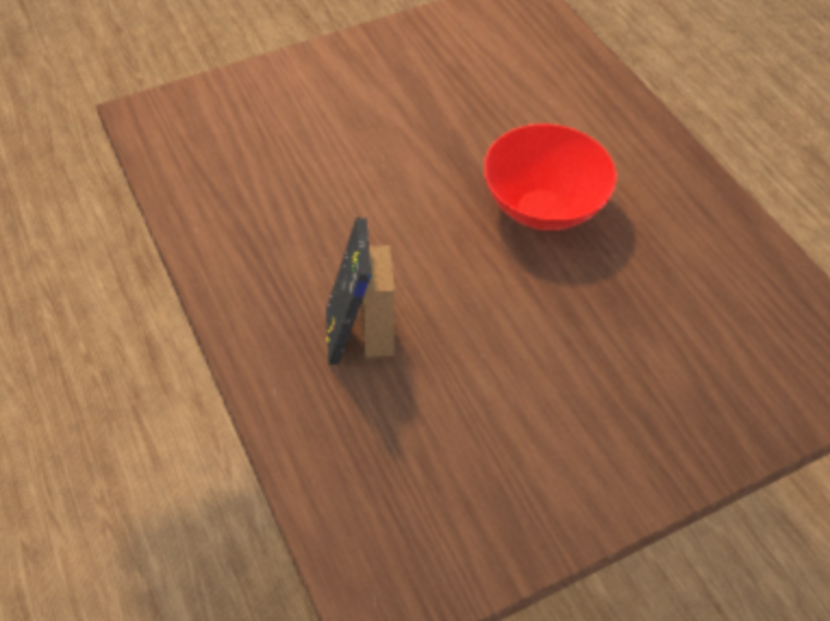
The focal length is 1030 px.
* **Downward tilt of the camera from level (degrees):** 55
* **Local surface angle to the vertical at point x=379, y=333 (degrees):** 0
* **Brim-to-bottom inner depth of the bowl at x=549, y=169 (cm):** 7.5
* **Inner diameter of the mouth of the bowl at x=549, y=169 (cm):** 16.5
